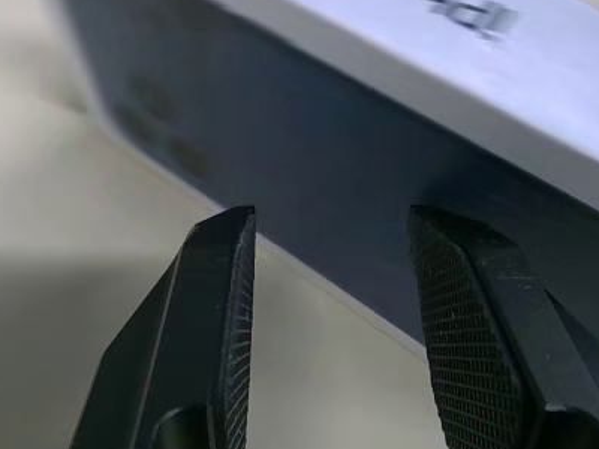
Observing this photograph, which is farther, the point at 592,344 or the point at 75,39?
the point at 75,39

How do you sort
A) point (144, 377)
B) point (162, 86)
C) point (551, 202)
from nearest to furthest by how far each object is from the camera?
point (144, 377), point (551, 202), point (162, 86)

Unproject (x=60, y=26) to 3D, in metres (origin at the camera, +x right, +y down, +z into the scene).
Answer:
(-0.054, -0.045, 0.127)

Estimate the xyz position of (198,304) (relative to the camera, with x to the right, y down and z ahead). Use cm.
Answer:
(-1.2, 0.9, 6.8)

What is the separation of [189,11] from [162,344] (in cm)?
5.9

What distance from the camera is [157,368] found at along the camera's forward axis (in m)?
0.062

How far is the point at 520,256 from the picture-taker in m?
0.078

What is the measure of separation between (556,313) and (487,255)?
0.48 inches

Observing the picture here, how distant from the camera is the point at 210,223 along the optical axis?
8.7 centimetres

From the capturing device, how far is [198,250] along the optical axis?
7.7 cm

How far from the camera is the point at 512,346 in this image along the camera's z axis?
63 millimetres

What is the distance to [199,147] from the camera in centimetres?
13.0

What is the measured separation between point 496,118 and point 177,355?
0.163 ft

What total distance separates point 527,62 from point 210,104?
5.9 cm

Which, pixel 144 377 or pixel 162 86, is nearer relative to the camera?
pixel 144 377

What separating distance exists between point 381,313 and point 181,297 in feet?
0.277

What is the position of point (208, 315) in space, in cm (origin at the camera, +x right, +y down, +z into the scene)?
(-1.0, 1.0, 6.6)

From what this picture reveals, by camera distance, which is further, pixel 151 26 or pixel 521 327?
pixel 151 26

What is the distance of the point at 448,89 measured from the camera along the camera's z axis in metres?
0.078

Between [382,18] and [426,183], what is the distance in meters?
0.027

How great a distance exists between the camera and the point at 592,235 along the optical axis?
3.24 inches

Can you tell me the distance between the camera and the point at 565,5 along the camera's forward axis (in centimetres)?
8.5

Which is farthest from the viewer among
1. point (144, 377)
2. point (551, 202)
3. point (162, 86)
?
point (162, 86)
